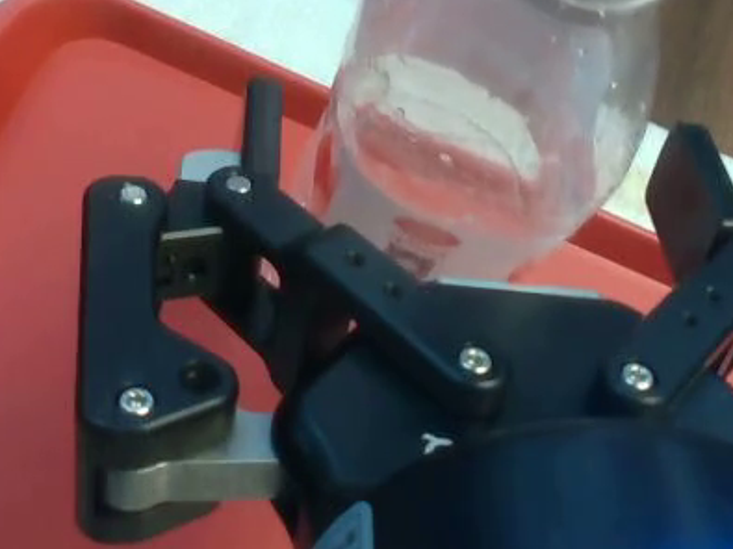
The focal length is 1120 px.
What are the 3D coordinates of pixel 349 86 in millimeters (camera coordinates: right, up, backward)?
(-3, 38, -226)

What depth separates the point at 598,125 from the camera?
0.208m

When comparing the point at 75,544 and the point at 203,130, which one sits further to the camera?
the point at 203,130

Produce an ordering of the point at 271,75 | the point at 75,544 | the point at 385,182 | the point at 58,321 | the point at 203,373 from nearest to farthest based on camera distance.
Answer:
1. the point at 203,373
2. the point at 385,182
3. the point at 75,544
4. the point at 58,321
5. the point at 271,75

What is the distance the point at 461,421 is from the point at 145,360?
0.137 feet

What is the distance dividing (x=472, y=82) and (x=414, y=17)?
16mm

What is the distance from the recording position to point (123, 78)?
1.294 feet

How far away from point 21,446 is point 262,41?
17.2 cm

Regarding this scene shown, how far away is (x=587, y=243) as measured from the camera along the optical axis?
41.2 centimetres

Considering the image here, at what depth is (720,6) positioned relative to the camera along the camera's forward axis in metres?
0.500

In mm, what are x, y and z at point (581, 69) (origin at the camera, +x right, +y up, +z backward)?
(37, 35, -195)

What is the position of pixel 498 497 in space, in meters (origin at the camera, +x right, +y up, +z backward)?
(0.014, -0.024, -0.121)

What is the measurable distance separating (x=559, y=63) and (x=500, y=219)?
4.0cm

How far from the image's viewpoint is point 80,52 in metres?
0.394

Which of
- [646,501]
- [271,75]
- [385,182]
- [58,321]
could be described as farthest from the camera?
[271,75]

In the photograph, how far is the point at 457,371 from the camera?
141 millimetres

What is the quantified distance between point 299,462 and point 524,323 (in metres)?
0.038

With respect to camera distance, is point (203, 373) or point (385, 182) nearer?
point (203, 373)

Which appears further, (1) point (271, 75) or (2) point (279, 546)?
(1) point (271, 75)

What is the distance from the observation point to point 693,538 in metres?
0.116

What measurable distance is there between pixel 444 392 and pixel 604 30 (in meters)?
0.078

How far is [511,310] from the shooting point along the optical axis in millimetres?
160

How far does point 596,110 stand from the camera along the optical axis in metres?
0.204
